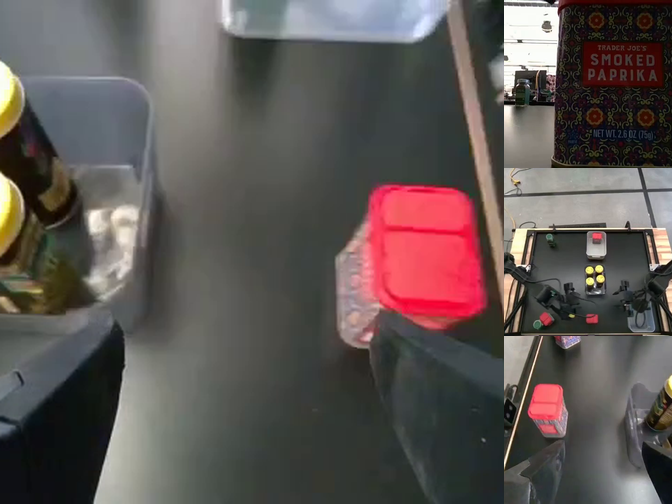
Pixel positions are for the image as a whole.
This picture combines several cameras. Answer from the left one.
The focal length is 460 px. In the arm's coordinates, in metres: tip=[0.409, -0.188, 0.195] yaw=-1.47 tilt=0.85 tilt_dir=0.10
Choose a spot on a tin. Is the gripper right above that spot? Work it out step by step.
Tin: pixel (425, 252)
Where the gripper would land: (224, 434)
Error right in the image ≈ 0.092 m
Error up in the image ≈ 0.067 m
Image right, in the arm's axes = (cos(yaw), sin(yaw)) = (cos(-1.47), sin(-1.47)) = (0.101, -0.995)
Image up, in the arm's axes = (-sin(yaw), cos(yaw)) = (0.995, 0.101)
Move = error right × image right + error up × image up = 0.092 × (0.101, -0.995) + 0.067 × (0.995, 0.101) = (0.076, -0.085) m
Target = tip + move = (0.409, -0.188) + (0.076, -0.085) = (0.485, -0.273) m
Length of the move = √(0.076² + (-0.085)²) = 0.114 m
Lined up (within 0.02 m)? 0.114 ≥ 0.02, so no
